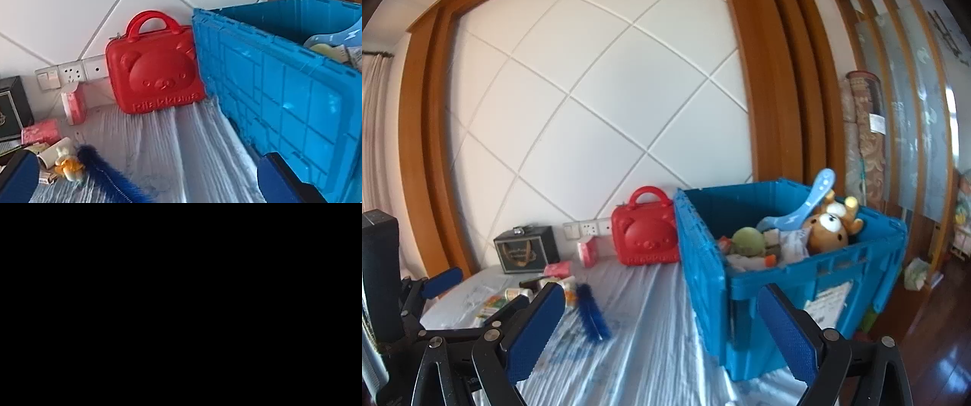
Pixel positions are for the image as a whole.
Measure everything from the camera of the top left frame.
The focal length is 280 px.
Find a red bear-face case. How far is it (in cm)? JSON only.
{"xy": [156, 72], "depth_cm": 78.3}
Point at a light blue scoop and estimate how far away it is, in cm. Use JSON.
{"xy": [360, 26], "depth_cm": 42.1}
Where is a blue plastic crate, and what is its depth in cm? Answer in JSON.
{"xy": [292, 104], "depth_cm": 34.8}
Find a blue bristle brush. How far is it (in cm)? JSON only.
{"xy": [115, 181], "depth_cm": 55.4}
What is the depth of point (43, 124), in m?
0.784
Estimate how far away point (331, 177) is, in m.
0.284
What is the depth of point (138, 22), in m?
0.790
